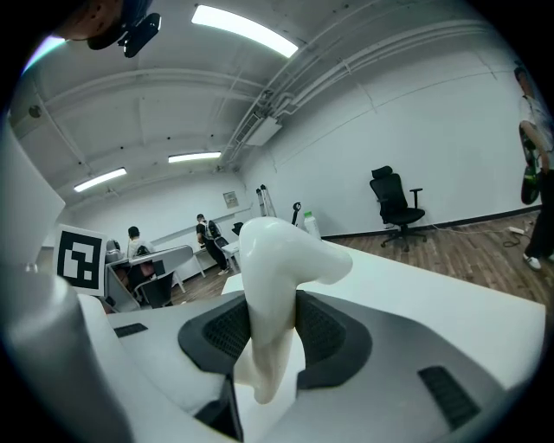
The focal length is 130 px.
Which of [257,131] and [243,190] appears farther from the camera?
[243,190]

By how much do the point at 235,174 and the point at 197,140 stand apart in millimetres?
1899

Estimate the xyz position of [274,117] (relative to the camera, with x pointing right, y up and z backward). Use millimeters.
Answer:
(-62, 2131, -2171)

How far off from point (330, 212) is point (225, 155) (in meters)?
3.325

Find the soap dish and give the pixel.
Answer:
[274, 260]

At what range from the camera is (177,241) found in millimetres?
2990

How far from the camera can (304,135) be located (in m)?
2.455

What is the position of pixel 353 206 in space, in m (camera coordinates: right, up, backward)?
(1.433, 0.335, -2.260)

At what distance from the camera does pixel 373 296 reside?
250mm

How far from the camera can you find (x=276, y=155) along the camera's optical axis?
314.5 cm

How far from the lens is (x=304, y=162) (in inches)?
105.70

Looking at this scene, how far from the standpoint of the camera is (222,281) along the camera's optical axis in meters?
2.440

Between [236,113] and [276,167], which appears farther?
[276,167]

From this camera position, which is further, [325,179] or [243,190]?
[243,190]

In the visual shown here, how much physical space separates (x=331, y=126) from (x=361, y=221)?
6.220 feet

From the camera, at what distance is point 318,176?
2.562 meters

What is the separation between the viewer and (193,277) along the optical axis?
3.053 metres

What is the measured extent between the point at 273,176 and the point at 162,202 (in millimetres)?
3158
